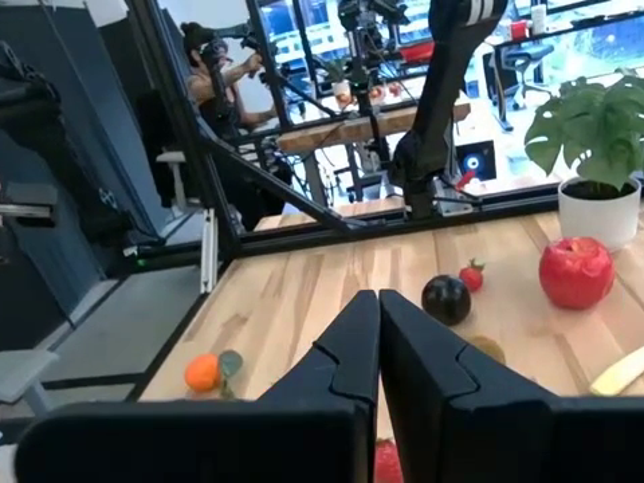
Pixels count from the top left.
How much is the distance from the spot at pixel (x=140, y=150) to the spot at pixel (x=325, y=365)?
(1) 12.0 ft
(2) 24.6 ft
1
Measure the spot at pixel (x=491, y=220) to the spot at pixel (x=66, y=89), straight line.
(1) 10.0 ft
(2) 4.8 ft
(3) 42.4 ft
(4) 20.6 ft
1
Can you tell if the spot at pixel (x=491, y=220) is closer to the camera than the spot at pixel (x=48, y=348)?
(1) Yes
(2) No
1
What's the camera depth reading for the spot at pixel (x=164, y=373)?
(1) 1.9 ft
(2) 1.1 ft
(3) 3.2 ft
(4) 0.6 ft
1
